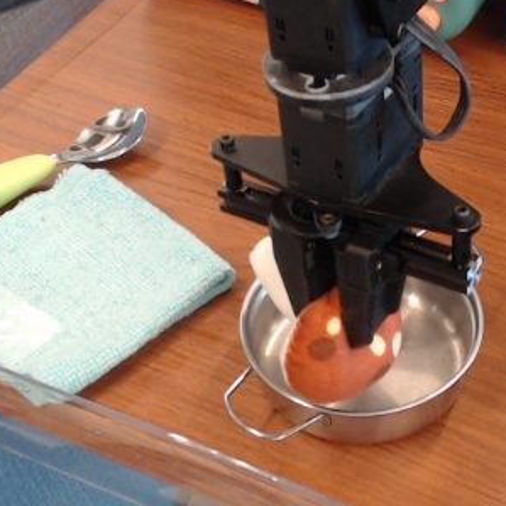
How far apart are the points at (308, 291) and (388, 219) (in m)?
0.053
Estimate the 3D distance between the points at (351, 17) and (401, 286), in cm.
11.5
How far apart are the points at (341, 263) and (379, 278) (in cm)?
1.4
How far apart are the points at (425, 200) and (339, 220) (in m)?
0.037
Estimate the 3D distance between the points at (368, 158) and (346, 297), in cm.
5.4
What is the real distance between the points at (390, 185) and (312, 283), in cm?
5.1
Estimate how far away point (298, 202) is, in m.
0.351
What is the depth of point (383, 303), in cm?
37.7
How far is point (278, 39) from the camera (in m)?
0.303
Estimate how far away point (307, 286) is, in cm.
36.4
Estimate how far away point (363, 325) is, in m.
0.361
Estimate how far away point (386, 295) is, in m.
0.377
